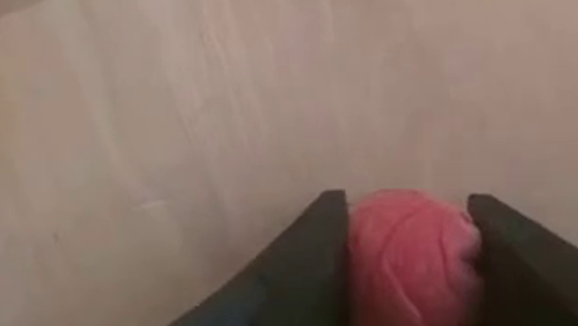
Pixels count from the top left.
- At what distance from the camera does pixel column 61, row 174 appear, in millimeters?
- 119 mm
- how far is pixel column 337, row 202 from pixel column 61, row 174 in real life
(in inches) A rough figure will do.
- 2 in
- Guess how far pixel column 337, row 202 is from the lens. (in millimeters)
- 101 mm
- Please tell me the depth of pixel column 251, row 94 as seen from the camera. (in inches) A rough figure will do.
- 5 in
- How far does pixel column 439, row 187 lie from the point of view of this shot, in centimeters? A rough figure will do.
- 12 cm
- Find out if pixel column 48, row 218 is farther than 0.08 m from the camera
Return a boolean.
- true
